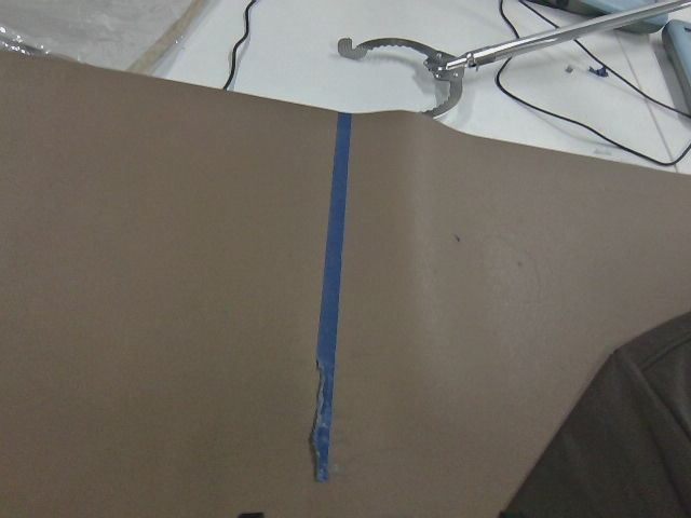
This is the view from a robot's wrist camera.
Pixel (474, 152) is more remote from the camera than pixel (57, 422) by 6 in.
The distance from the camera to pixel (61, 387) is 9 in.
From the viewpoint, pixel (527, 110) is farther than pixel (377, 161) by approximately 10 in.
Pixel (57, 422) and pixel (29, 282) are 3 in apart.
